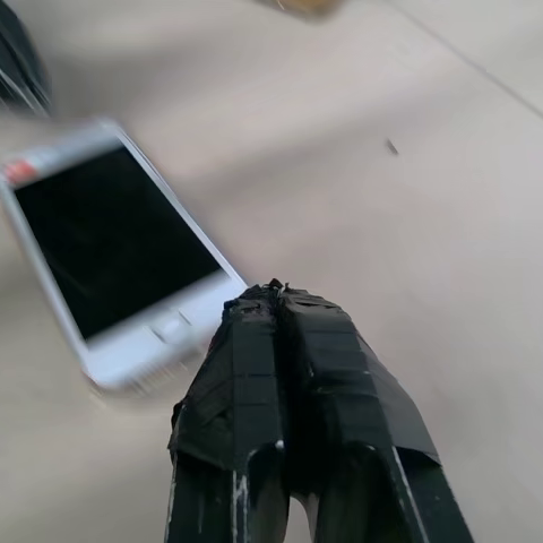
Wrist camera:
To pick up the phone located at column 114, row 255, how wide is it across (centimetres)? 6.0
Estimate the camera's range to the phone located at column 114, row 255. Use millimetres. 165
